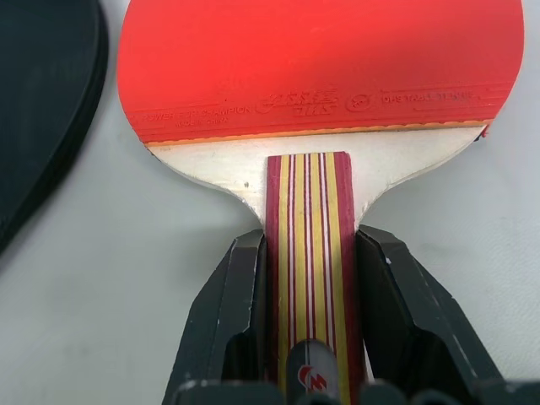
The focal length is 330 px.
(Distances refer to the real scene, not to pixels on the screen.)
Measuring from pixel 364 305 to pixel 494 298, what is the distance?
4.7cm

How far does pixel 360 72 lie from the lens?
10.5cm

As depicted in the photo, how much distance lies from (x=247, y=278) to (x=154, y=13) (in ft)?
0.358

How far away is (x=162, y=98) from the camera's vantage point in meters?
0.114

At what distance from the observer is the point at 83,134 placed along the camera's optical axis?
0.135m

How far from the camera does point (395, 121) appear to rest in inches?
3.94

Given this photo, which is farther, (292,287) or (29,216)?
(29,216)

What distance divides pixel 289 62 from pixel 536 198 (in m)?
0.090

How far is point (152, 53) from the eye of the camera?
118 millimetres

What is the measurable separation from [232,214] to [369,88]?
6.2cm

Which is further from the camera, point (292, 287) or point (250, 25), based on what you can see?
point (250, 25)

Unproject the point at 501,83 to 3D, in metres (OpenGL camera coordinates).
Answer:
(0.071, 0.036, -0.099)

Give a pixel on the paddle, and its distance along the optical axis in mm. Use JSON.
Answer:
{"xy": [316, 72], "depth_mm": 107}

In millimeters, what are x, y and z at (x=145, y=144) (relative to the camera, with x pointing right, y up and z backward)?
(-40, 19, -111)

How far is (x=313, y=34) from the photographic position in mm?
109

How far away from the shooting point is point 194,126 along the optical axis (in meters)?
0.110

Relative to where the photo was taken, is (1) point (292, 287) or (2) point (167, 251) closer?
(1) point (292, 287)

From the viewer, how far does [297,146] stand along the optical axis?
102 mm
